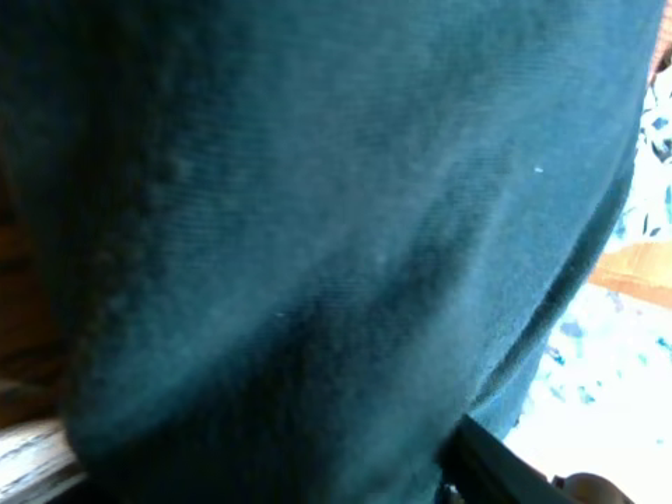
(1) From this vantage point, how far off is the spot at pixel [496, 462]?
Solution: ~6.5 centimetres.
(2) Compute the norm of the vector from the spot at pixel [587, 314] to the spot at pixel [640, 427].
Solution: ~25.8 centimetres.
(3) In terms of distance to the camera, which is greater: the spot at pixel [186, 105] or the spot at pixel [399, 256]?
Solution: The spot at pixel [399, 256].
(4) What is the distance between the spot at pixel [52, 283] and the spot at pixel [242, 315], measured point to point?
Solution: ~2.5 centimetres.
